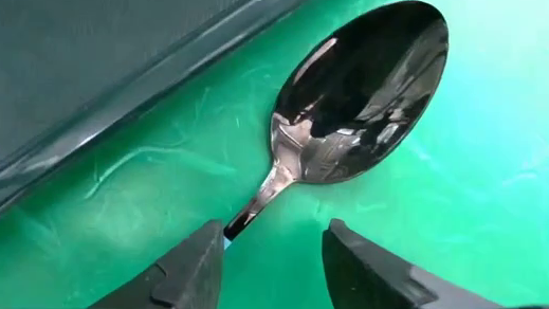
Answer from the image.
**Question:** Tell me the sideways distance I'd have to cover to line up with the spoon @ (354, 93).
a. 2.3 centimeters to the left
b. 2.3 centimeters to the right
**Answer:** b. 2.3 centimeters to the right

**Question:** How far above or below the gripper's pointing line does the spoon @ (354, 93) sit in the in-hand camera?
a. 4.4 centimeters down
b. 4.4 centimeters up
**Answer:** b. 4.4 centimeters up

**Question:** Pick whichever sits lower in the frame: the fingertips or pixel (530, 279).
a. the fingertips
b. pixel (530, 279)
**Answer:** b. pixel (530, 279)

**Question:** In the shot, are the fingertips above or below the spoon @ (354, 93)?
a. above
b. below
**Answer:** b. below

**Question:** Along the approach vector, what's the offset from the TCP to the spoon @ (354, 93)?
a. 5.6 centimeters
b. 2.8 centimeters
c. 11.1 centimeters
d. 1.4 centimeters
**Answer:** d. 1.4 centimeters

